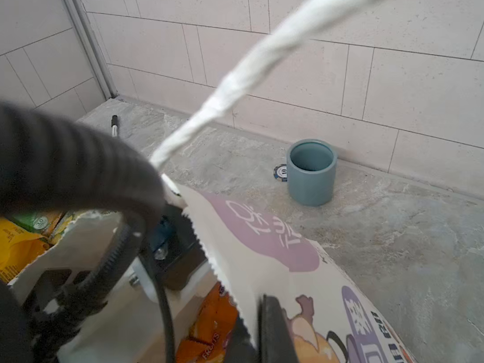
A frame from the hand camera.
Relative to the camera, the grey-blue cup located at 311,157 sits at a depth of 488 mm.
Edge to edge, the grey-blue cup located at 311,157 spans 71 mm.
